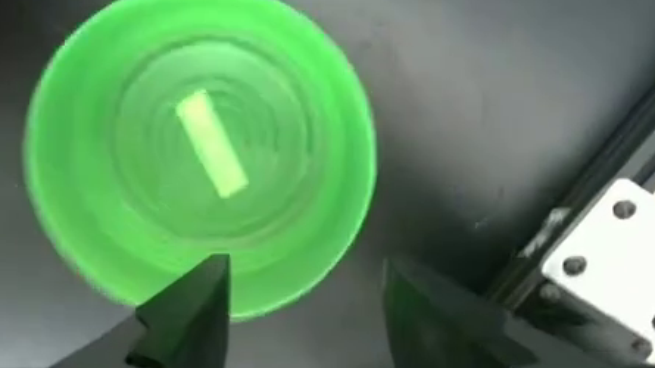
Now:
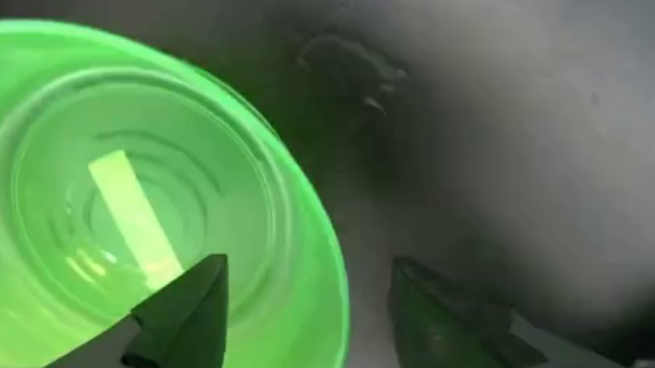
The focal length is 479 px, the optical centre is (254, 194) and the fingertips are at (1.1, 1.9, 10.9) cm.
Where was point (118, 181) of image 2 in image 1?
[197, 117]
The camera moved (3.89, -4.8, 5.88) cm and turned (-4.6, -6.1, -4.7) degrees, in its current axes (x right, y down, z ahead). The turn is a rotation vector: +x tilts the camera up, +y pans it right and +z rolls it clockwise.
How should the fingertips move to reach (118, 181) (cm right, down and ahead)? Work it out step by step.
In image 1: (197, 117)
Lens distortion: small
Corrected for the turn = (197, 117) rotated by (4.6, 6.1, 4.7) degrees = (256, 75)
Disparity in x = 256 - 118 = 138 px
Pixels from centre = 256 - 254 = 2 px
Depth = (focal length * move right - pixels from centre * move ahead) / disparity = (479 * 3.89 - 2 * 5.88) / 138 = (1863.31 - 11.76) / 138 = 1851.55 / 138 = 13.4 cm
Right of the camera = (x - centre x) * depth / focal length = (118 - 254) * 13.4 / 479 = -3.8 cm
Down from the camera = (y - centre y) * depth / focal length = (181 - 194) * 13.4 / 479 = -0.4 cm
Offset = (right, down, depth) - fingertips = (-3.8, -0.4, 13.4) - (1.1, 1.9, 10.9) = (-4.9, -2.3, 2.5) cm
Between the fingers? no
